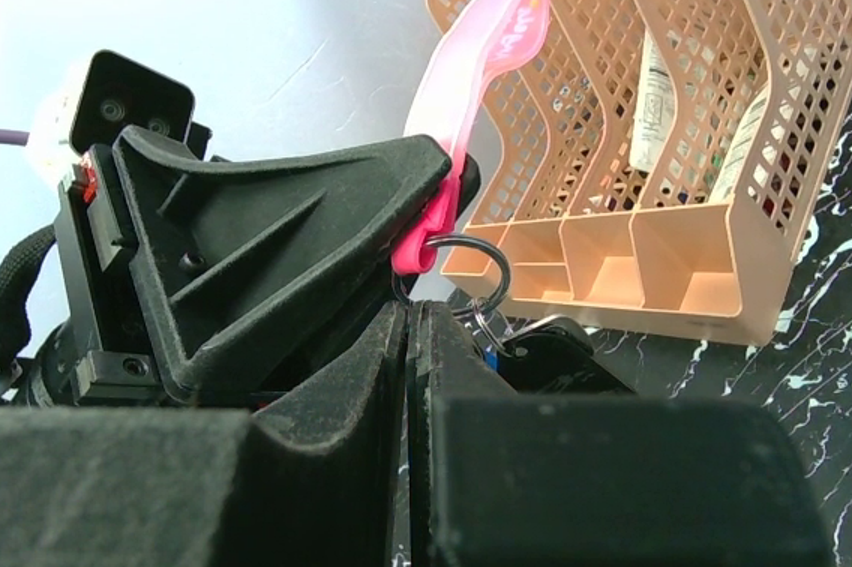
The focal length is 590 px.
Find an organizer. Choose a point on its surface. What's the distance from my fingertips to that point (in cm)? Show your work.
Where the fingertips would meet: pixel (411, 310), depth ≈ 14.9 cm
Organizer: pixel (624, 219), depth ≈ 47.8 cm
Ahead = object depth - fingertip depth = 47.8 - 14.9 = 32.9 cm
Right of the fingertips ≈ 15.5 cm
Down from the fingertips ≈ -3.6 cm
Total distance = √(ahead² + right² + down²) = √(32.9² + 15.5² + (-3.6)²) = 36.5 cm
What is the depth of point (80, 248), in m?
0.168
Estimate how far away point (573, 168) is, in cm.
65.4
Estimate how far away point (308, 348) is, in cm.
15.0
